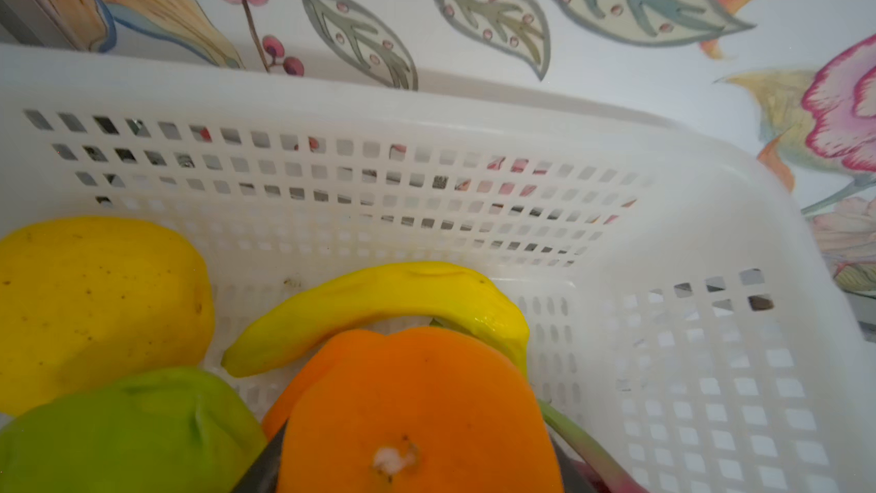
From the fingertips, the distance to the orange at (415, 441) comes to 4 cm.
